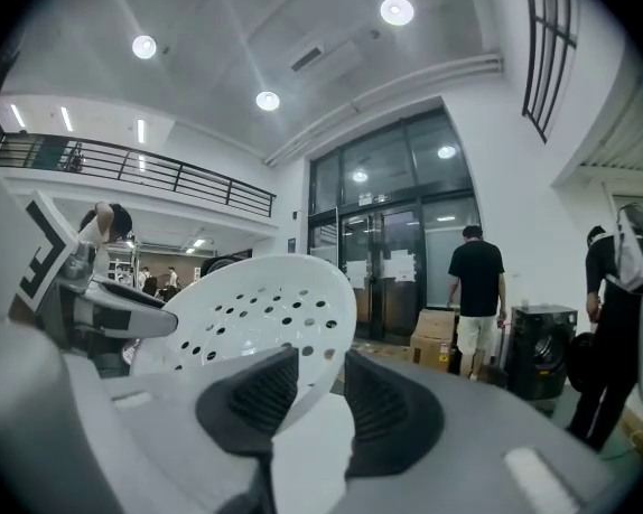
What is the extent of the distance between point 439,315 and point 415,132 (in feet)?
10.980

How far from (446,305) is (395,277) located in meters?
0.926

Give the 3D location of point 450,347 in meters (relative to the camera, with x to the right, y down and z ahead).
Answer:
(1.393, 0.955, 1.405)

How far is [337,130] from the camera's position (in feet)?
11.395

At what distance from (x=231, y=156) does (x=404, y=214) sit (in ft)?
14.559

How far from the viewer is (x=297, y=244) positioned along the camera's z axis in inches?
156.54

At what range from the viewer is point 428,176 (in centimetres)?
252.0

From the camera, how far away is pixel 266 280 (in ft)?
0.614

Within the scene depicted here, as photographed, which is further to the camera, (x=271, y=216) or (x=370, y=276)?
(x=271, y=216)

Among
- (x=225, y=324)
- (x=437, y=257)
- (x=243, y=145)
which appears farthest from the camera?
(x=243, y=145)

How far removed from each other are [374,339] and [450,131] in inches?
161.45

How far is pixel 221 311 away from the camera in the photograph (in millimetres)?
167

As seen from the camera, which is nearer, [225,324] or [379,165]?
[225,324]

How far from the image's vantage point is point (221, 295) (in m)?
0.173

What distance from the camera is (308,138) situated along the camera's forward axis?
12.453ft

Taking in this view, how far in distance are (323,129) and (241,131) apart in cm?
209.9

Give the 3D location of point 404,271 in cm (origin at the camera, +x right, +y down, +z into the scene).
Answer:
(138.6, 23.1, 263.7)

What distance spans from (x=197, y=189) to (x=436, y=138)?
4956mm

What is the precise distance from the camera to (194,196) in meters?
3.156

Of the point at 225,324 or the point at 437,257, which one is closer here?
the point at 225,324

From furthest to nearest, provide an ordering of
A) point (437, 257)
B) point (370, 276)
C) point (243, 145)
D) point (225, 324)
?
point (243, 145) > point (370, 276) > point (437, 257) > point (225, 324)

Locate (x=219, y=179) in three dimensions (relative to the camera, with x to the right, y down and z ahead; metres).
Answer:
(-2.495, -1.919, 3.621)

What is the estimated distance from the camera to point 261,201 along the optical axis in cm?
456.0
